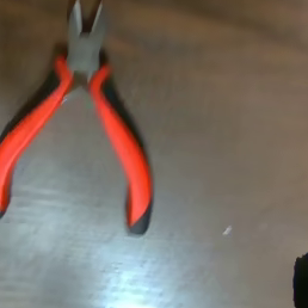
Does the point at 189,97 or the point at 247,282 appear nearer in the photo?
the point at 189,97

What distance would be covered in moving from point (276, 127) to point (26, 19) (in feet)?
0.420

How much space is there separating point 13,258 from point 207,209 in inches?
3.98

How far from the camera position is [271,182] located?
0.665ft

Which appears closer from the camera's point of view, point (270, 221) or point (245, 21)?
point (245, 21)

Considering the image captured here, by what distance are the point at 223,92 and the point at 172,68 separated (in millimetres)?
27

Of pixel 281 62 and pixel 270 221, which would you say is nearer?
pixel 281 62

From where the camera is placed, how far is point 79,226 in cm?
19.4

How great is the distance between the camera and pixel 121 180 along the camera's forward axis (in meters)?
0.191

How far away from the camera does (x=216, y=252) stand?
0.208m

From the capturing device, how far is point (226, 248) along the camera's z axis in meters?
0.209

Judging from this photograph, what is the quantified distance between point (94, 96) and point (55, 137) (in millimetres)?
30

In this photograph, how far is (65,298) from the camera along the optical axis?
203mm

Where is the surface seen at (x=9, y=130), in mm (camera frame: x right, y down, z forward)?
(-69, -11, 176)

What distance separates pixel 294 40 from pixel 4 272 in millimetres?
182

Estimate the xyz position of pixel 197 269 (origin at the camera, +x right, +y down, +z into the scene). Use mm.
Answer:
(22, 60, 209)

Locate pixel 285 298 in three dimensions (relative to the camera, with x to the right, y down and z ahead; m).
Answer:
(0.070, 0.078, 0.222)

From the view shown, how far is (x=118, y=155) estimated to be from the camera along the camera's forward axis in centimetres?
18.7

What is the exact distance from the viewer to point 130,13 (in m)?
0.172

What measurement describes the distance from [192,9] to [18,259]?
0.148 m

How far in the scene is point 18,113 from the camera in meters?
0.175
